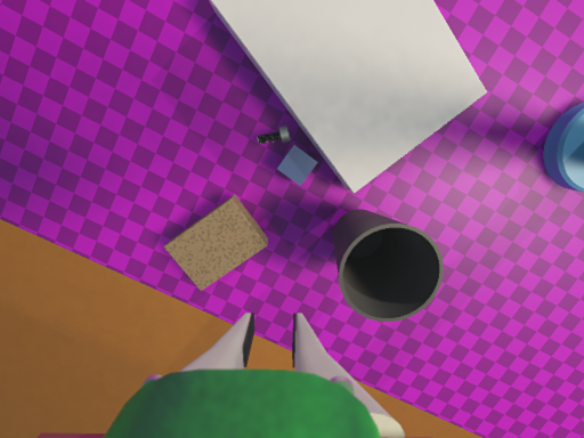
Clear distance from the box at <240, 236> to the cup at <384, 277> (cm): 6.6
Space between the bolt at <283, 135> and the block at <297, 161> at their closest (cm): 0.5
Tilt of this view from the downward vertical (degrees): 14
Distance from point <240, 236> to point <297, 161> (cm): 9.1
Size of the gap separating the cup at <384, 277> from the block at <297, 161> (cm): 5.5
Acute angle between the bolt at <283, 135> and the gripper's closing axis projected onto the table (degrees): 12
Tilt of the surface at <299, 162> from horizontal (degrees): 0
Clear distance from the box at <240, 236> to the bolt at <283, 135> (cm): 5.6
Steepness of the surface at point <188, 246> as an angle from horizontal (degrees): 0
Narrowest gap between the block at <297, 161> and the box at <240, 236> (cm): 5.2
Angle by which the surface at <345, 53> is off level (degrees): 0
